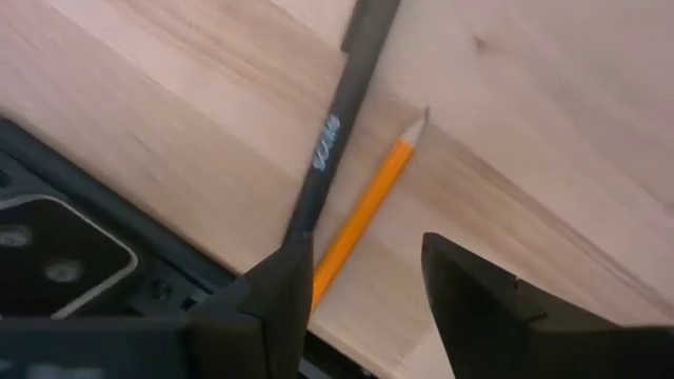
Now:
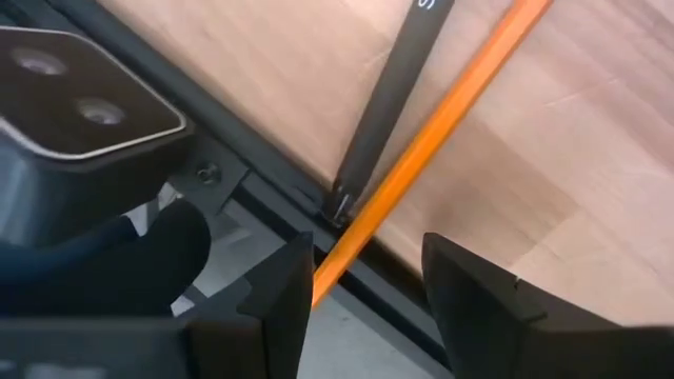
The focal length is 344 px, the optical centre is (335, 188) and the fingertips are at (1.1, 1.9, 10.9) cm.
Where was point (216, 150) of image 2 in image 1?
[163, 269]
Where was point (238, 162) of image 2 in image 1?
[184, 280]
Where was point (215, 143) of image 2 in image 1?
[161, 263]
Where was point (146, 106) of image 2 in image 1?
[104, 254]
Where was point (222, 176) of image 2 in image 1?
[172, 292]
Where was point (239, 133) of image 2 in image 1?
[180, 250]
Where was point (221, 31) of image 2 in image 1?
[166, 177]
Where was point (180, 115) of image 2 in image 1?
[132, 251]
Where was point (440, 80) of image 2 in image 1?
[341, 209]
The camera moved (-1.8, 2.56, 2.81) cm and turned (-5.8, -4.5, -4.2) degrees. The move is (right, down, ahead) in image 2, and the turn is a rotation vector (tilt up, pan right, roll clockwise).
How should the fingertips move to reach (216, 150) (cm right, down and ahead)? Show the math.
In image 1: (163, 269)
Lens distortion: small
With the camera's turn undone = (163, 269) rotated by (5.8, 4.5, 4.2) degrees = (194, 220)
Disparity in y = 220 − 150 = 70 px
Pixels from centre = 220 − 188 = 32 px
Depth = (focal length × move down − pixels from centre × move ahead) / disparity = (344 × 2.56 − 32 × 2.81) / 70 = (880.64 − 89.92) / 70 = 790.72 / 70 = 11.3 cm
Right of the camera = (x − centre x) × depth / focal length = (216 − 335) × 11.3 / 344 = -3.9 cm
Down from the camera = (y − centre y) × depth / focal length = (150 − 188) × 11.3 / 344 = -1.2 cm
From the fingertips = (right, down, depth) − fingertips = (-3.9, -1.2, 11.3) − (1.1, 1.9, 10.9) = (-5.0, -3.1, 0.4) cm
Is that point where the fingertips would close? no
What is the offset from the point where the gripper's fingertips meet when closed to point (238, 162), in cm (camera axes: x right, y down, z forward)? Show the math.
In image 1: (184, 280)
Lens distortion: small
With the camera's turn undone = (184, 280) rotated by (5.8, 4.5, 4.2) degrees = (213, 232)
Disparity in y = 232 − 162 = 70 px
Pixels from centre = 232 − 188 = 44 px
Depth = (focal length × move down − pixels from centre × move ahead) / disparity = (344 × 2.56 − 44 × 2.81) / 70 = (880.64 − 123.64) / 70 = 757 / 70 = 10.8 cm
Right of the camera = (x − centre x) × depth / focal length = (238 − 335) × 10.8 / 344 = -3.0 cm
Down from the camera = (y − centre y) × depth / focal length = (162 − 188) × 10.8 / 344 = -0.8 cm
From the fingertips = (right, down, depth) − fingertips = (-3.0, -0.8, 10.8) − (1.1, 1.9, 10.9) = (-4.1, -2.7, -0.1) cm
Is that point where the fingertips would close? no
